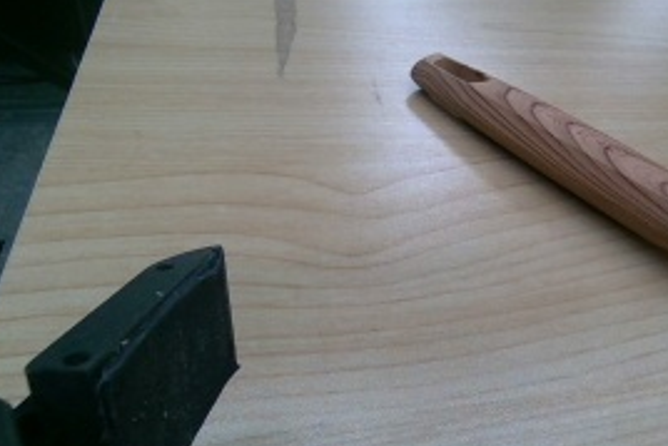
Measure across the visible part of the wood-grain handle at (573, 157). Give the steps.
Real size ≈ 2.0 cm
Edges: (558, 183), (591, 127)
Size in the image = √((591 − 558)² + (183 − 127)²) = 65 px
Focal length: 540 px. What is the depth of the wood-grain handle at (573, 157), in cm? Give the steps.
Distance from the camera = focal length × real size ÷ size in the image = 540 × 2.0 ÷ 65 = 16.6 cm
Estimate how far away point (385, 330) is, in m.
0.14
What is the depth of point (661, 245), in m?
0.16
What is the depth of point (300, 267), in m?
0.15
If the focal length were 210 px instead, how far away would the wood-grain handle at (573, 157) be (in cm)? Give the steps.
Distance from the camera = focal length × real size ÷ size in the image = 210 × 2.0 ÷ 65 = 6.5 cm
